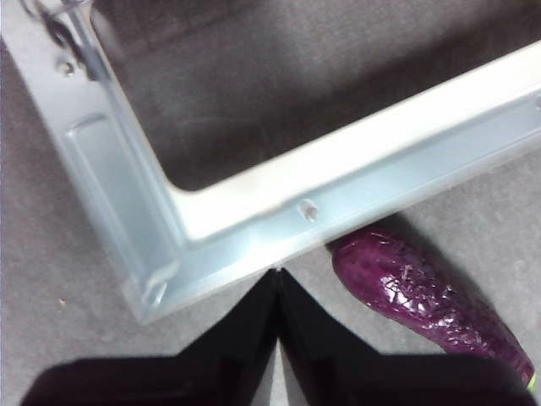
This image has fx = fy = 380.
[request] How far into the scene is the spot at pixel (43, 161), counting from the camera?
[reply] approximately 20.1 centimeters
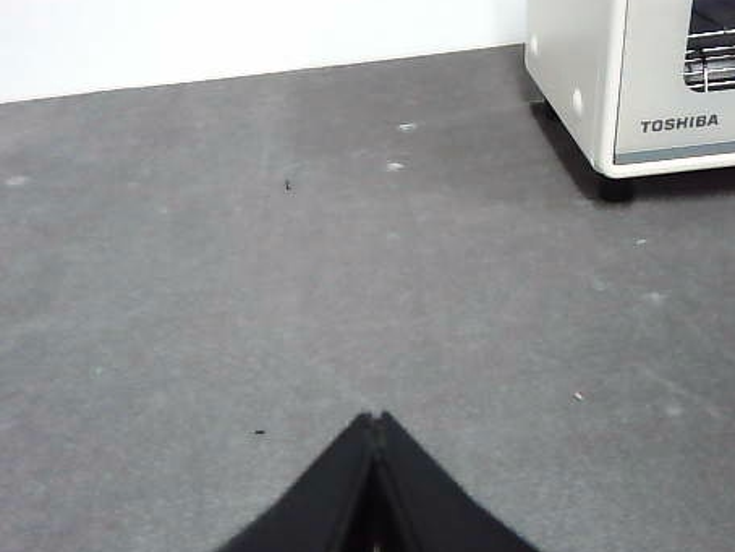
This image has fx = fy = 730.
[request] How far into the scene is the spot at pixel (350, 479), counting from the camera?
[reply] approximately 10.1 centimeters
